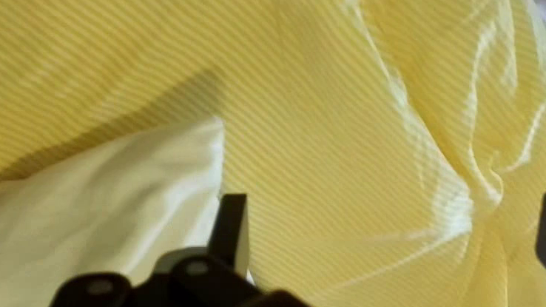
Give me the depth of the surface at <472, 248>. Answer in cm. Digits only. 74.3
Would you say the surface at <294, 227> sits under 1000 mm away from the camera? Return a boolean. true
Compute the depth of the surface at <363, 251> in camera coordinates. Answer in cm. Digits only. 66.3
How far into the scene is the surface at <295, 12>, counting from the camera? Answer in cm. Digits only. 45.9
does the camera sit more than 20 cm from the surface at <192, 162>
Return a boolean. true
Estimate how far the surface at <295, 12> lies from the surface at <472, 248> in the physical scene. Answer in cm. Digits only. 45.9
